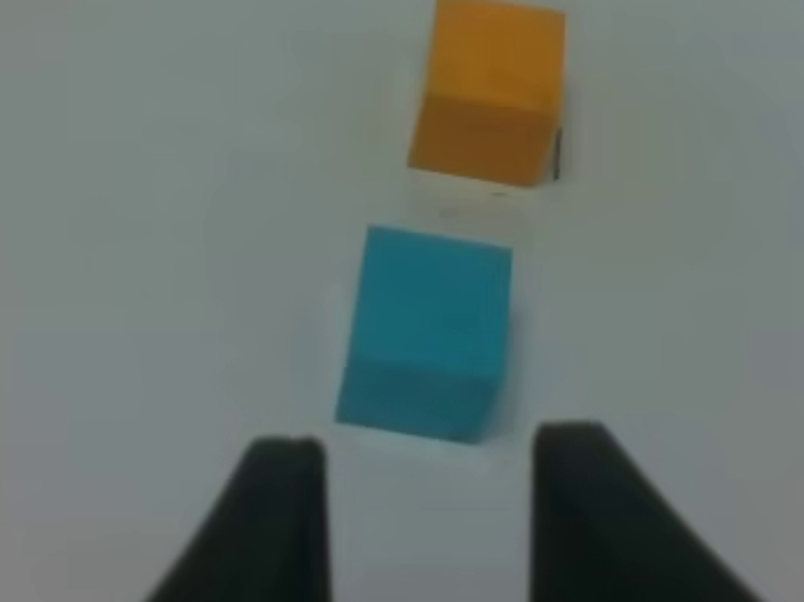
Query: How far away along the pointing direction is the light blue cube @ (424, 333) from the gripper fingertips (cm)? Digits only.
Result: 21.4
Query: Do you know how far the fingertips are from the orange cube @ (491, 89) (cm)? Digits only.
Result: 29.4
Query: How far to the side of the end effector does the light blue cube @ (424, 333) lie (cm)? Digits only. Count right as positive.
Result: 1.8
